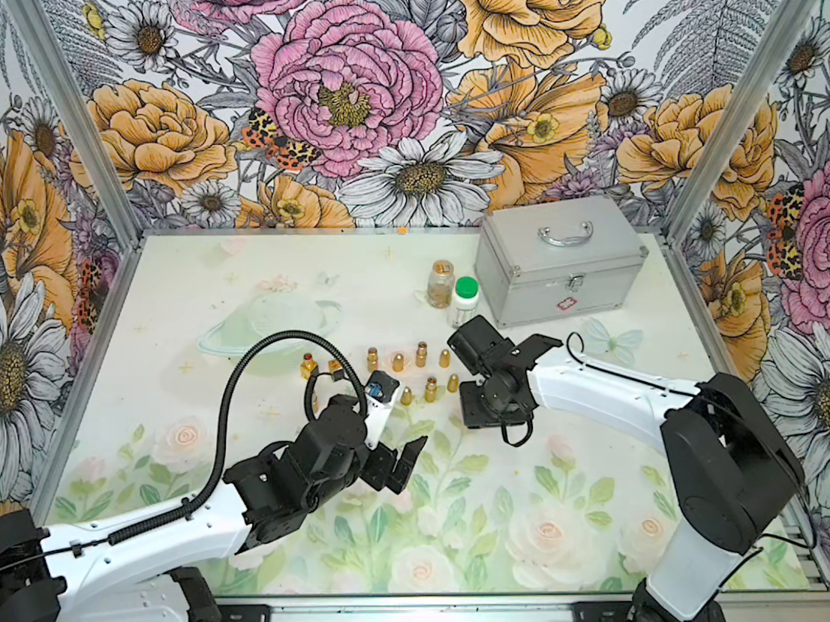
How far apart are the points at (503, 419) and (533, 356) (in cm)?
16.5
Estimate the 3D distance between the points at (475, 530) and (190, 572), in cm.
40.2
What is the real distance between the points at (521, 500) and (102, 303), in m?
0.889
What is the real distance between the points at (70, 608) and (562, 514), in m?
0.671
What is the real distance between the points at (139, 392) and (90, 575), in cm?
57.6
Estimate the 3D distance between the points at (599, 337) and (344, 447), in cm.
65.6
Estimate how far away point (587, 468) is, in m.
0.905
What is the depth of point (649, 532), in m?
0.841
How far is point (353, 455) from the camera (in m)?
0.616
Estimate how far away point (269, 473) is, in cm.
62.0
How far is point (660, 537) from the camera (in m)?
0.838
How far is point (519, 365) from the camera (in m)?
0.656
